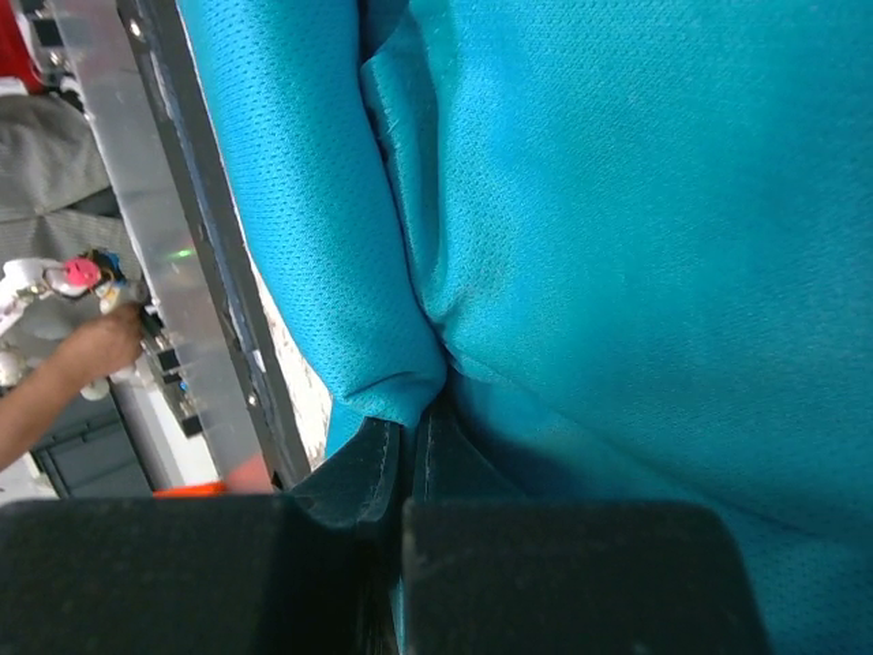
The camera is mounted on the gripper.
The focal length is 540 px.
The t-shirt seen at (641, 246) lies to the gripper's right.
